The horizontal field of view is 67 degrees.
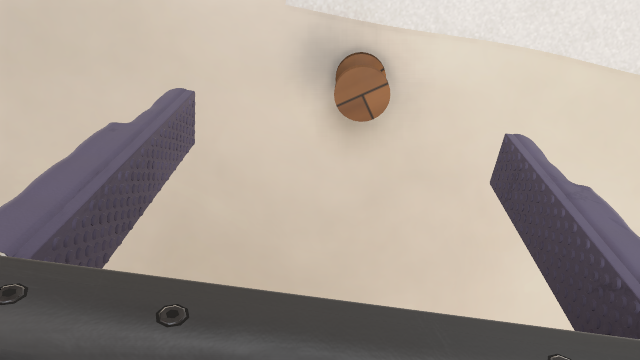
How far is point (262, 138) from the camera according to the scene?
33.6cm

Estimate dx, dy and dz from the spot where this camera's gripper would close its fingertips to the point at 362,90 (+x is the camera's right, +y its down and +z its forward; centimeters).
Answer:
(1.3, -3.3, 6.9)

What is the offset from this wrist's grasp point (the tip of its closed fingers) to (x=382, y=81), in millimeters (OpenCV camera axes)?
(24, -37, 66)

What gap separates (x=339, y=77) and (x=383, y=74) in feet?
0.08

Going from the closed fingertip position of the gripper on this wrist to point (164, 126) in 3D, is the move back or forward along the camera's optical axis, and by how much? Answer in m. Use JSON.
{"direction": "back", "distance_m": 0.040}

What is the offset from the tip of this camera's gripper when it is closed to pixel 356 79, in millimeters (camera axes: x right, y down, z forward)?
(9, -39, 66)

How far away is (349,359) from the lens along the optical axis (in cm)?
6.9

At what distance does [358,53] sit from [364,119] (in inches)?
1.87

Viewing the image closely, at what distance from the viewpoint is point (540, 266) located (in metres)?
0.16

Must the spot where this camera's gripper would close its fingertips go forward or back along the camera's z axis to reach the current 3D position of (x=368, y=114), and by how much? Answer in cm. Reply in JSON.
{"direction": "forward", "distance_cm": 7.5}

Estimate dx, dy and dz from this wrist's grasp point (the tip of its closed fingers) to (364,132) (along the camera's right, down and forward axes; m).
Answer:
(0.019, -0.014, 0.123)

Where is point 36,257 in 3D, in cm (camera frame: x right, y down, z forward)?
(-5.7, 1.6, 9.8)

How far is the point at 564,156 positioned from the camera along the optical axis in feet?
1.08

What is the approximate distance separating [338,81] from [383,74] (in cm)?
2.6

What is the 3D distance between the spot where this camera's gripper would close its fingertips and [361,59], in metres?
0.11

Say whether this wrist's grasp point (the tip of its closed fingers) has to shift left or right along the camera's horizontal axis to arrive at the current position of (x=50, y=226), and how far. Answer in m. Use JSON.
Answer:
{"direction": "left", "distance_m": 0.070}

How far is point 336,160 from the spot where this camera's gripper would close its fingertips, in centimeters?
13.3

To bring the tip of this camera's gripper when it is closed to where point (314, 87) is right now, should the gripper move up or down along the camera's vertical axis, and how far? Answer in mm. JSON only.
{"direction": "up", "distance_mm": 42}

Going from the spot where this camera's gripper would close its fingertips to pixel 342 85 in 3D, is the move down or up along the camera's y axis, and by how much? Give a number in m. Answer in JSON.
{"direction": "up", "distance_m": 0.036}

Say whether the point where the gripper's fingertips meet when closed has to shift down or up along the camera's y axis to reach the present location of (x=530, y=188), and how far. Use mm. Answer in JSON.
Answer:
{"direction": "down", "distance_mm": 21}
